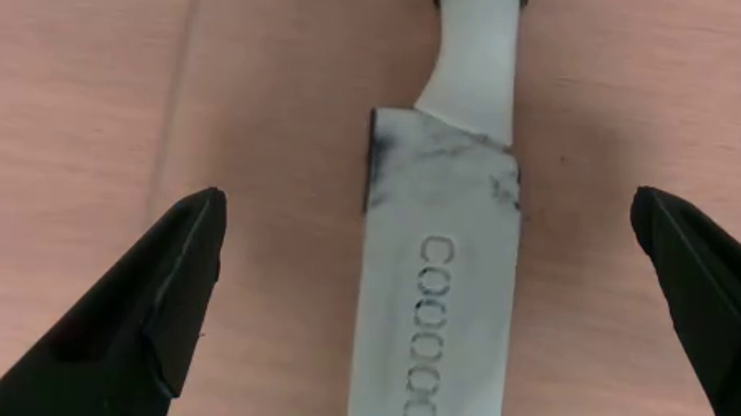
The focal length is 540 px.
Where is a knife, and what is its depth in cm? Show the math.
Position in the image: (445, 171)
Opposite edges: (364, 202), (520, 215)
Size in pixels = √((520 - 364)² + (215 - 202)²) = 157 px
Real size ≈ 4.1 cm
Distance from the camera = focal length · real size / size in pixels = 540 · 4.1 / 157 = 14.1 cm
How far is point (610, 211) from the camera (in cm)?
17.5
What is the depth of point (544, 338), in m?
0.17
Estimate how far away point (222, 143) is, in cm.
18.1
